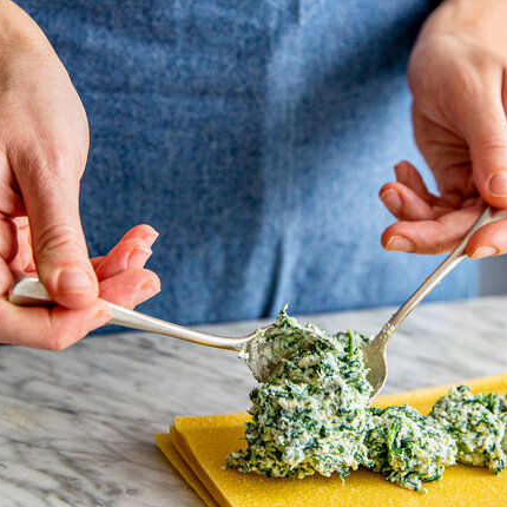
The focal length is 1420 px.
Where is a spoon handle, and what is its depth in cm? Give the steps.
Position in the image: (124, 317)
Edge pixels: (11, 289), (242, 346)
Size in the image = sqrt((242 - 11)^2 + (346 - 289)^2) = 238 px
Actual size: about 13.5 cm
Depth = focal length * actual size / size in the image = 1420 * 13.5 / 238 = 80.5 cm
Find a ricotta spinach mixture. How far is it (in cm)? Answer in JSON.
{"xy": [387, 439], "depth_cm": 85.1}
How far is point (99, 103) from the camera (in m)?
1.077
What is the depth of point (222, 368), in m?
1.031
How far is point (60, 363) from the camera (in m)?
1.006
